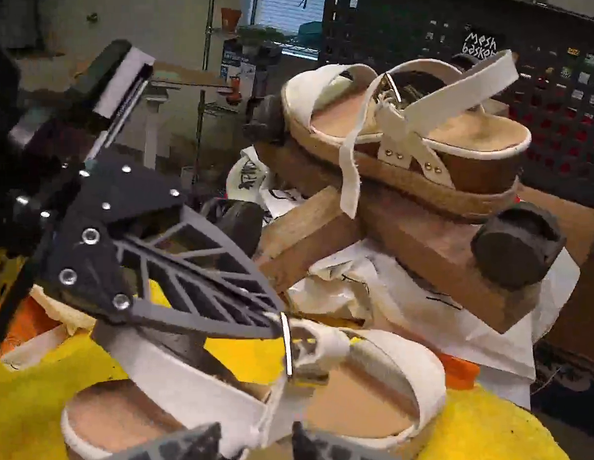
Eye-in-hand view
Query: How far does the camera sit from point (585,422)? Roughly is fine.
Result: Around 162 cm.
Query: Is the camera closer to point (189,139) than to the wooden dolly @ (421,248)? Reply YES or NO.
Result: NO
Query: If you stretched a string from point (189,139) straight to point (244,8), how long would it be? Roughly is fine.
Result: Just about 78 cm.
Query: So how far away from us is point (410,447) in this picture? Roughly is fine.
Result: Approximately 25 cm.
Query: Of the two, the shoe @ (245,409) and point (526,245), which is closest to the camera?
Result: The shoe @ (245,409).
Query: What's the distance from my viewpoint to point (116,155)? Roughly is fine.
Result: The depth is 16 cm.
